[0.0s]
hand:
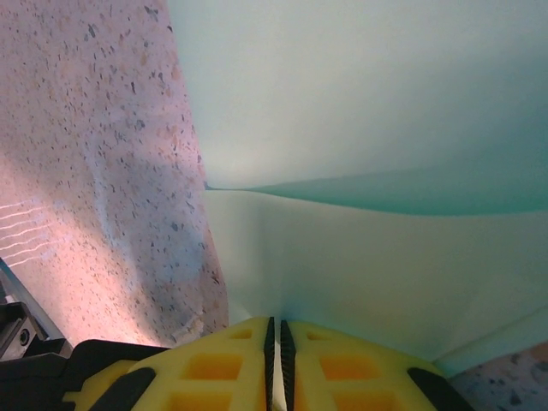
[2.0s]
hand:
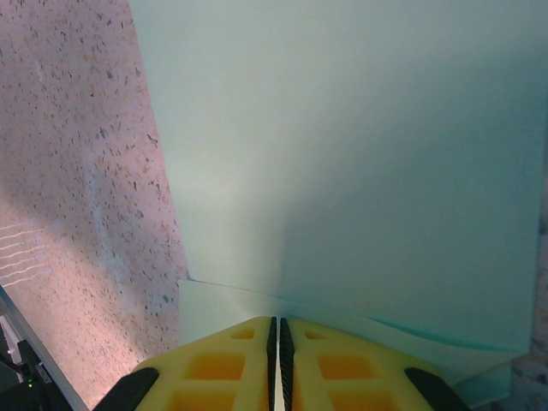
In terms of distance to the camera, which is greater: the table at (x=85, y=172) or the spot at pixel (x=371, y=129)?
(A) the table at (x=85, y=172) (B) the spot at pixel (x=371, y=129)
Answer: (A) the table at (x=85, y=172)
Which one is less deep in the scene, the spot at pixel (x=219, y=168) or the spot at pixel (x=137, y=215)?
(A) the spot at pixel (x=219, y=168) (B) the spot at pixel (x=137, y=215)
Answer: (A) the spot at pixel (x=219, y=168)
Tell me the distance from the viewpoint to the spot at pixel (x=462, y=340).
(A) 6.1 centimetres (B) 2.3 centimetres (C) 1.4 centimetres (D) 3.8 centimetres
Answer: (A) 6.1 centimetres
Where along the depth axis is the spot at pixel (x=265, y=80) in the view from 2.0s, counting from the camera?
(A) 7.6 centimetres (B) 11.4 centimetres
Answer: (A) 7.6 centimetres
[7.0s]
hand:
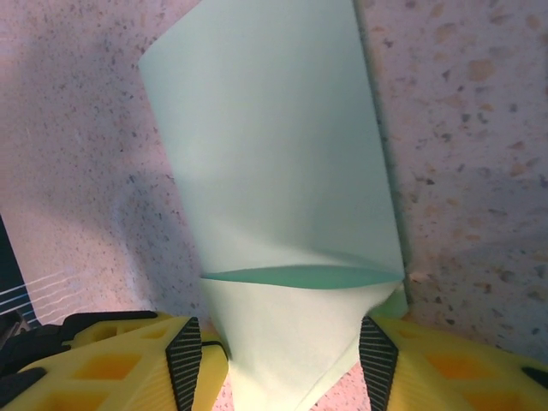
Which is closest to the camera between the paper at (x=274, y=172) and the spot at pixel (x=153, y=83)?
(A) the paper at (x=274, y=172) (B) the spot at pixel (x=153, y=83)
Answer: (A) the paper at (x=274, y=172)
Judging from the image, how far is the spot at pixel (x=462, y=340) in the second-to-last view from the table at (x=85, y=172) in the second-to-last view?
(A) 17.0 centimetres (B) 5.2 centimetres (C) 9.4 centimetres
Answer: (A) 17.0 centimetres
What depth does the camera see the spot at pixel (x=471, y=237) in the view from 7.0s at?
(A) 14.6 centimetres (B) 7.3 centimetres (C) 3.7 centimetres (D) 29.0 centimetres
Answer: (B) 7.3 centimetres
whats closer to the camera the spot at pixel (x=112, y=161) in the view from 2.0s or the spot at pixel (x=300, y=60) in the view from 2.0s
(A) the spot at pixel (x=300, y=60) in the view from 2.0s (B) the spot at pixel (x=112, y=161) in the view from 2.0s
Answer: (A) the spot at pixel (x=300, y=60) in the view from 2.0s
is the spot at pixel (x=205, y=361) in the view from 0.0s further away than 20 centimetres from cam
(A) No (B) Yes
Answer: (A) No
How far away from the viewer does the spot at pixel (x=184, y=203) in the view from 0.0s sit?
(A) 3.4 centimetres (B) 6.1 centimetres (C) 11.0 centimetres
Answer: (C) 11.0 centimetres
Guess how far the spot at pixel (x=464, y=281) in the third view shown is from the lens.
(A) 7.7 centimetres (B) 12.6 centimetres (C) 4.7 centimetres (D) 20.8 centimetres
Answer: (A) 7.7 centimetres
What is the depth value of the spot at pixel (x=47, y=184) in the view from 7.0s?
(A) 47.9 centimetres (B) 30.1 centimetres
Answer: (B) 30.1 centimetres
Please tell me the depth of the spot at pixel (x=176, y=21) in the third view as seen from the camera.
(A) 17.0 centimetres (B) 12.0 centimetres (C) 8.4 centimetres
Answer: (B) 12.0 centimetres
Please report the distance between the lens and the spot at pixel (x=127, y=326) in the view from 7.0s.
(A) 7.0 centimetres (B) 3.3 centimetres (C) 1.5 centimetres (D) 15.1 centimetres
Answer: (D) 15.1 centimetres
